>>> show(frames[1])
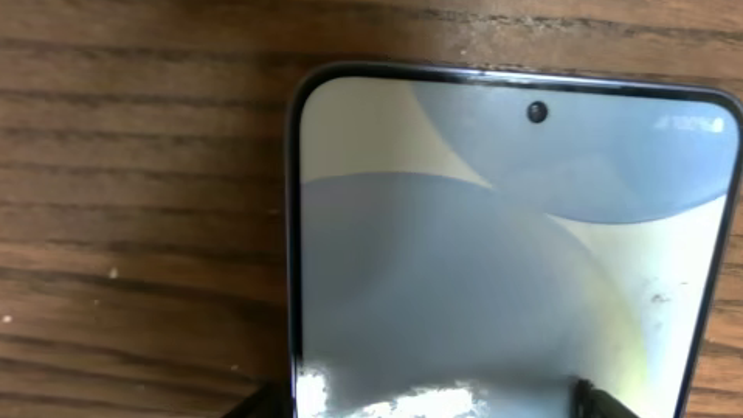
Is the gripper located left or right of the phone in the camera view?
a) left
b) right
a
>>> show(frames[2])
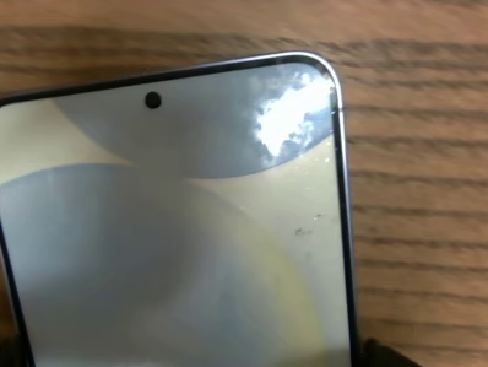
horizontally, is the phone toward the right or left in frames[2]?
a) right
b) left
b
